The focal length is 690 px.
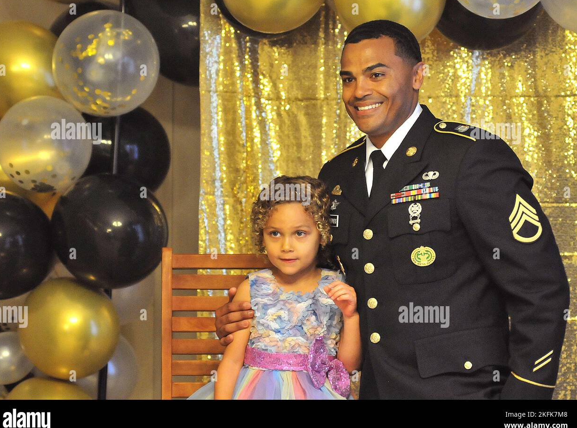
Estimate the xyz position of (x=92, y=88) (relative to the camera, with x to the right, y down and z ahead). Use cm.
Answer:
(-66, -42, 229)

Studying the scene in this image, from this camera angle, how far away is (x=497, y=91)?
8.56ft

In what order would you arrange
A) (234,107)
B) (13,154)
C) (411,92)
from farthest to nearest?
(234,107) → (13,154) → (411,92)

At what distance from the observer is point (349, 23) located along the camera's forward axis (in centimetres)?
230

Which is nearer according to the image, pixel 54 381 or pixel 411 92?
pixel 411 92

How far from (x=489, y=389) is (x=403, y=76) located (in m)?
0.80

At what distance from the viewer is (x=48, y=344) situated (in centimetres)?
230

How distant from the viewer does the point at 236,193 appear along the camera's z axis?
267 cm

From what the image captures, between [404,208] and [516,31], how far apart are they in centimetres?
102

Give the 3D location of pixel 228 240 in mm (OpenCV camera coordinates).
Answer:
(-231, 103, 2665)

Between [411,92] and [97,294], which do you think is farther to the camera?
[97,294]

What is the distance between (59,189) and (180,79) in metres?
0.66

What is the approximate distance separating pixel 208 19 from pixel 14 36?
694 millimetres

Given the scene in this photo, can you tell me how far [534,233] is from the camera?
5.15ft

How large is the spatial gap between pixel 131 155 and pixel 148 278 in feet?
1.80

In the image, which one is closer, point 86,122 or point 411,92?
point 411,92

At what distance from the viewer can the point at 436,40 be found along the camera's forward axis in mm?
2619

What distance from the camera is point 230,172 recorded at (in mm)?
2657

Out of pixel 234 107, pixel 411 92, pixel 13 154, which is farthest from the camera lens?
pixel 234 107

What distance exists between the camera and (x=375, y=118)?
1.75m

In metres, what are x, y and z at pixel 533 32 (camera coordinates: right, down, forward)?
(0.92, -0.68, 2.57)

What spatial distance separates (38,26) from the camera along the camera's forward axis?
254cm

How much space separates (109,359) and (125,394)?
1.00 ft
